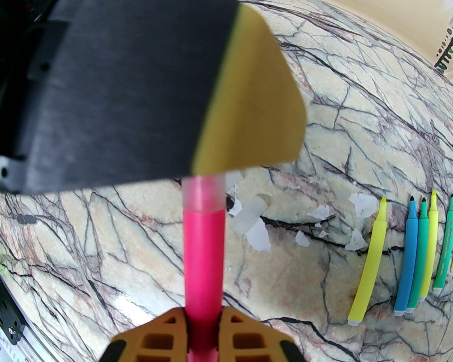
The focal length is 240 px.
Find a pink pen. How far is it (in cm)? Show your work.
Pixel: (203, 192)
Edges: (184, 268), (223, 268)
Size in pixels = 223 − 184 = 39 px
Real size ≈ 1.3 cm
Distance = focal length × real size ÷ size in pixels = 240 × 1.3 ÷ 39 = 8.0 cm
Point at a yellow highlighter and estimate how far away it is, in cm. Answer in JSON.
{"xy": [357, 311], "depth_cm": 14.6}
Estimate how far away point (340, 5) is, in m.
0.294
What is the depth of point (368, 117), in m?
0.212
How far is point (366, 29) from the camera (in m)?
0.262
